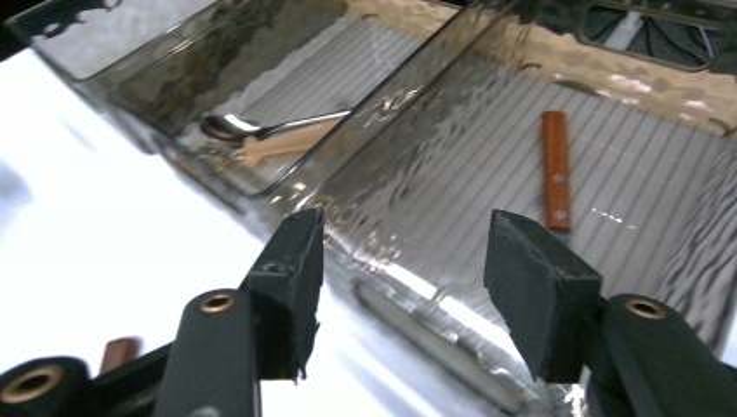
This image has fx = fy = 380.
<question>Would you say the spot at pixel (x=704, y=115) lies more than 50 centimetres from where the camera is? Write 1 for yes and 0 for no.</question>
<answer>0</answer>
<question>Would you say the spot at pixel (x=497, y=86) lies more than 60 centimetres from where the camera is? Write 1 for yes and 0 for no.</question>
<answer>0</answer>
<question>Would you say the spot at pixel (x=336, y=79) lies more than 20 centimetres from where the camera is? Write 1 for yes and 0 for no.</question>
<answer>1</answer>
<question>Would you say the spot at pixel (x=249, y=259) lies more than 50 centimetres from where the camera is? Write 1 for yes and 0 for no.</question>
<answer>0</answer>
